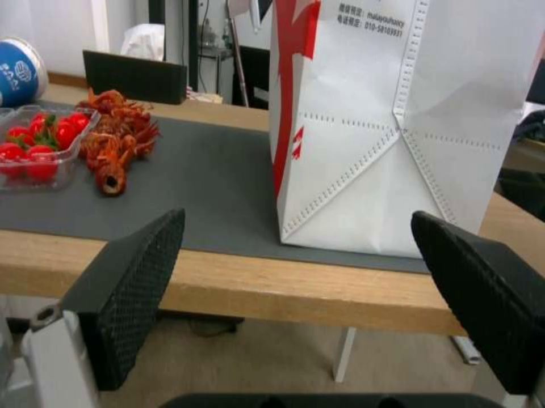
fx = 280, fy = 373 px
Question: Calculate the distance from the spot at pixel (x=529, y=290) to the spot at pixel (x=23, y=285). (in centimeters) A rough figure will do. Answer in JSON.
Answer: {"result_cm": 31}

Question: Find the bag. Give the pixel, then the depth in centimeters. Answer in JSON.
Answer: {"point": [385, 141], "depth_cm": 24}

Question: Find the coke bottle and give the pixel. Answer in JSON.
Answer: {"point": null}

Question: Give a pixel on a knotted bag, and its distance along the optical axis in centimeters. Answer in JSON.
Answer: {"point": null, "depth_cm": null}

